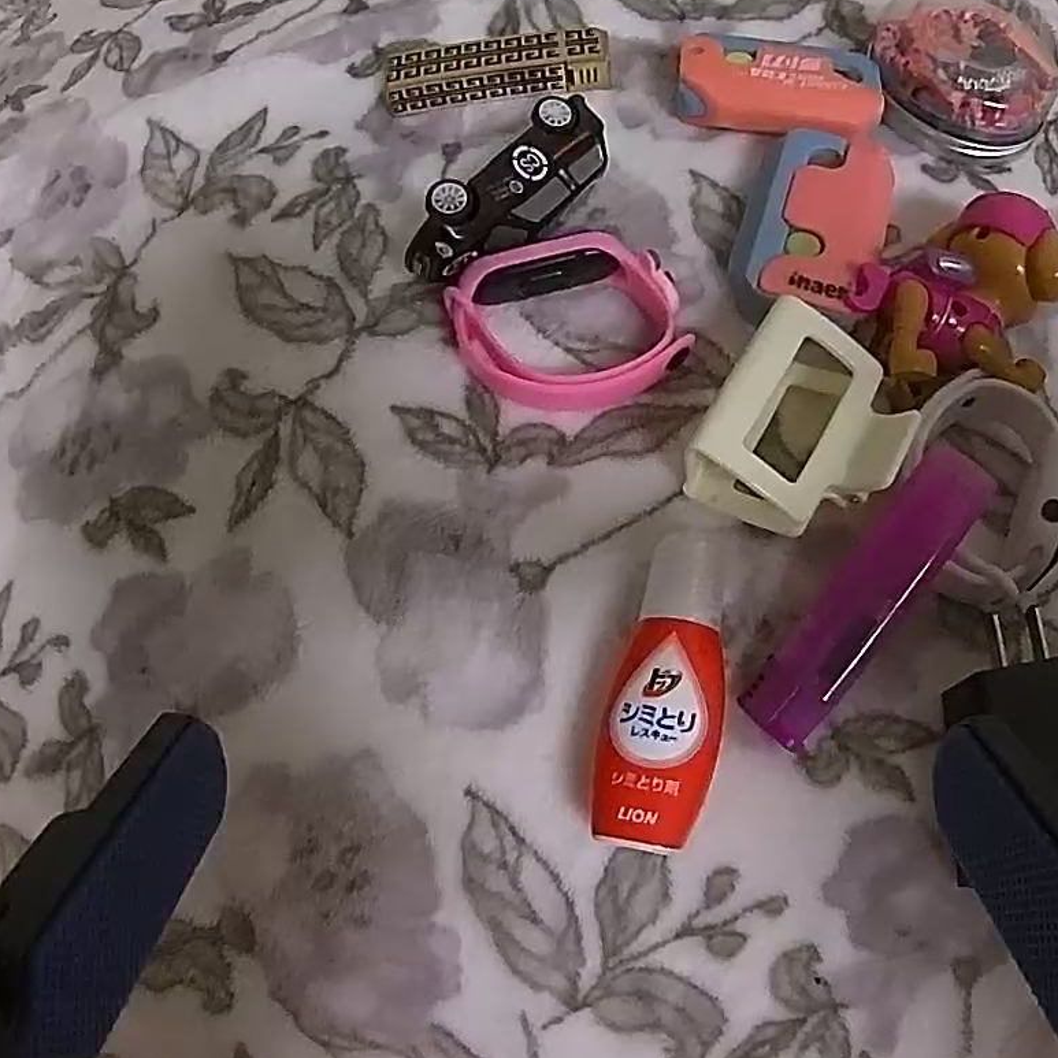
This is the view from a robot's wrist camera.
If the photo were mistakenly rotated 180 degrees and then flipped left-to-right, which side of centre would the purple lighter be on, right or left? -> Right.
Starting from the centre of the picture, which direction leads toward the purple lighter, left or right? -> Right.
